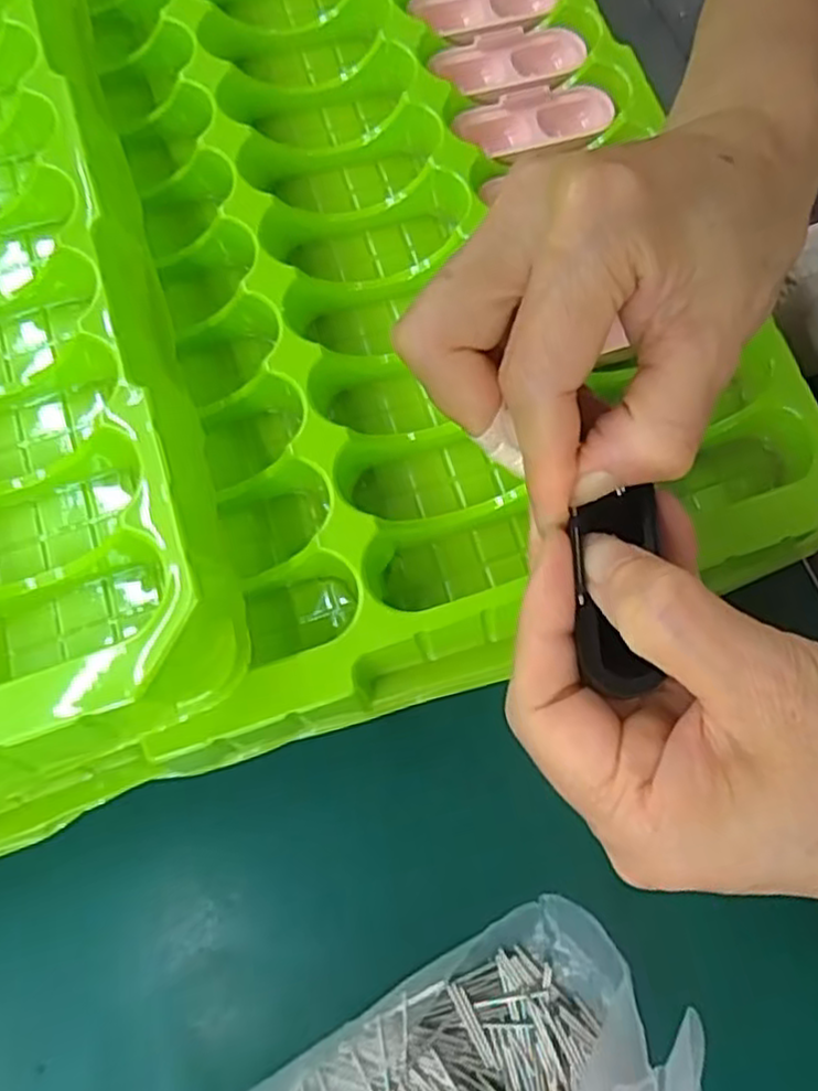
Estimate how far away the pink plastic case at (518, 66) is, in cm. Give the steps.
Opposite edges: (438, 76), (587, 45)
Real span: about 6.0 cm
Span in pixels = sqrt((587 - 438)^2 + (76 - 45)^2) = 152 px
Focal length: about 780 px
Depth = focal length * real span / span in pixels = 780 * 6.0 / 152 = 30.8 cm
